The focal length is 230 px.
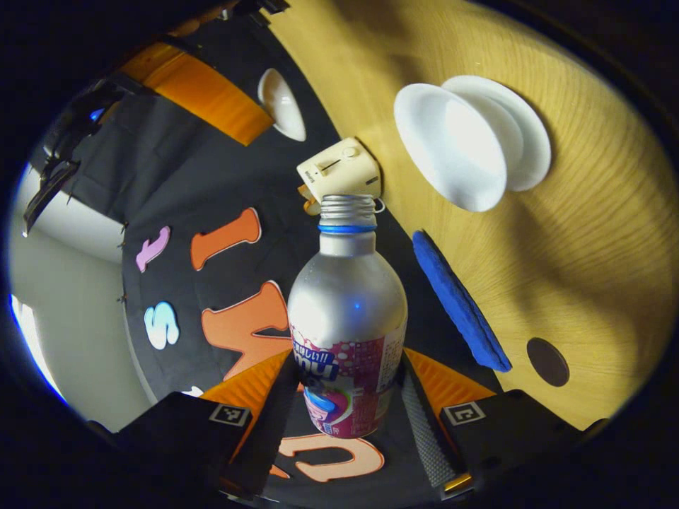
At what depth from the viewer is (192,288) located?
27.26 inches

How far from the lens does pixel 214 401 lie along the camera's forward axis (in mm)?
70

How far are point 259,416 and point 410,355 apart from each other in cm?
9.5

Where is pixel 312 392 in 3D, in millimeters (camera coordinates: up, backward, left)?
(-89, -107, 16)

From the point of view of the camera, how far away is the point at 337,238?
0.10m

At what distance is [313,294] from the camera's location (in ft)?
0.32

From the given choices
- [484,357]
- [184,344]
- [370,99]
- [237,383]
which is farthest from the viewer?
[184,344]

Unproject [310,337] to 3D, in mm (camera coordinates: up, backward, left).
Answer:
(-43, -96, 14)

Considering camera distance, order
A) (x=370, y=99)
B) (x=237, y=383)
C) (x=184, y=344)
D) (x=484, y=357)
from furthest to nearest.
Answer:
(x=184, y=344), (x=484, y=357), (x=370, y=99), (x=237, y=383)

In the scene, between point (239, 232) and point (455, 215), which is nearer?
point (455, 215)

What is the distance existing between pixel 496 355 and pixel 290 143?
815mm

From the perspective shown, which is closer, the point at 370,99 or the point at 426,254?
the point at 370,99

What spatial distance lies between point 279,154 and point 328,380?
0.70 meters

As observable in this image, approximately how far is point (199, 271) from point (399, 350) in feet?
2.69

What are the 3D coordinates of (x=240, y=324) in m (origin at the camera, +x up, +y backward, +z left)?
(-0.227, -0.577, 0.286)

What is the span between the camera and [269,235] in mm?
679

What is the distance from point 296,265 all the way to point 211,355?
1.387 ft

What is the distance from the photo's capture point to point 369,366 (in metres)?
0.10

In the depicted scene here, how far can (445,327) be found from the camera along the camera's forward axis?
17.78 inches

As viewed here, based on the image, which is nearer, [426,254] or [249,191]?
[426,254]

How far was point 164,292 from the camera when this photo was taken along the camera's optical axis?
72.8cm

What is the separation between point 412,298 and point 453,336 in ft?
0.47

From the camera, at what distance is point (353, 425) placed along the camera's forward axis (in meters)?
0.11
